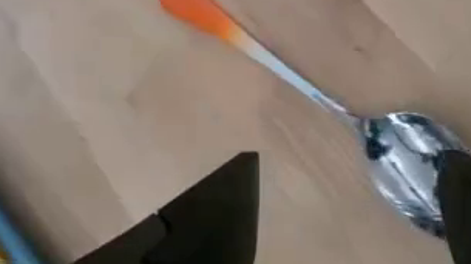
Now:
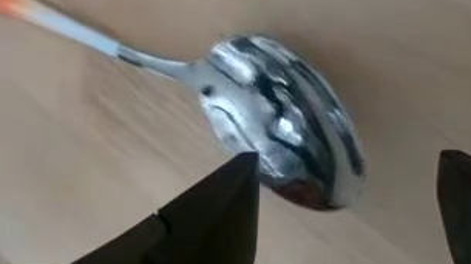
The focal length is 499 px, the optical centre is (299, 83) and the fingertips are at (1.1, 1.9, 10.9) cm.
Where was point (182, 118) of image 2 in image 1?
[341, 151]
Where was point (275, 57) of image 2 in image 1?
[443, 137]
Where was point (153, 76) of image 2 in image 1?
[330, 118]
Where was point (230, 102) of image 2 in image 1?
[402, 161]
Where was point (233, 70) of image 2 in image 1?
[409, 138]
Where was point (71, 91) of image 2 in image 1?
[252, 107]
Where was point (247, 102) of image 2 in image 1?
[416, 166]
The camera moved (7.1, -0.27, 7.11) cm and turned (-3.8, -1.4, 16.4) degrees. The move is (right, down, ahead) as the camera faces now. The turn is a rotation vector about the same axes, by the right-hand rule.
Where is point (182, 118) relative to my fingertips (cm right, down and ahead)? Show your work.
Same point in image 1: (341, 151)
Lens distortion: small
With the camera's turn undone = (341, 151) rotated by (3.8, 1.4, -16.4) degrees = (366, 102)
Parallax in x = 366 - 182 = 184 px
Pixels from centre = 366 - 299 = 67 px
Depth = (focal length * move right - pixels from centre * move ahead) / parallax = (499 * 7.1 - 67 * 7.11) / 184 = (3542.9 - 476.37) / 184 = 3066.53 / 184 = 16.7 cm
Right of the camera = (x - centre x) * depth / focal length = (182 - 299) * 16.7 / 499 = -3.9 cm
Down from the camera = (y - centre y) * depth / focal length = (118 - 83) * 16.7 / 499 = 1.2 cm
Offset = (right, down, depth) - fingertips = (-3.9, 1.2, 16.7) - (1.1, 1.9, 10.9) = (-5.0, -0.7, 5.8) cm
Between the fingers? no
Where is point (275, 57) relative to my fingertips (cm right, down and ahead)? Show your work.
Same point in image 1: (443, 137)
Lens distortion: small
With the camera's turn undone = (443, 137) rotated by (3.8, 1.4, -16.4) degrees = (461, 60)
Parallax in x = 461 - 275 = 186 px
Pixels from centre = 461 - 299 = 162 px
Depth = (focal length * move right - pixels from centre * move ahead) / parallax = (499 * 7.1 - 162 * 7.11) / 186 = (3542.9 - 1151.82) / 186 = 2391.08 / 186 = 12.9 cm
Right of the camera = (x - centre x) * depth / focal length = (275 - 299) * 12.9 / 499 = -0.6 cm
Down from the camera = (y - centre y) * depth / focal length = (57 - 83) * 12.9 / 499 = -0.7 cm
Offset = (right, down, depth) - fingertips = (-0.6, -0.7, 12.9) - (1.1, 1.9, 10.9) = (-1.7, -2.6, 2.0) cm
Between the fingers? no
